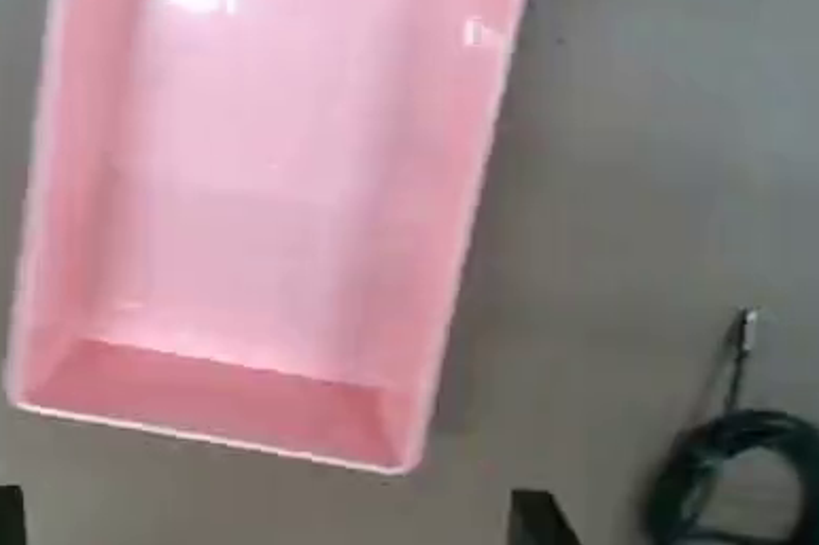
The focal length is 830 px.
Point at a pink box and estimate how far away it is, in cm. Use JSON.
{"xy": [270, 138], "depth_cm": 53.1}
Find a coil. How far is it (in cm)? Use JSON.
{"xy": [756, 497], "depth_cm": 58.5}
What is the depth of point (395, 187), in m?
0.535
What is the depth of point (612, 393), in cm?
56.7
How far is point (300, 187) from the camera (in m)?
0.538
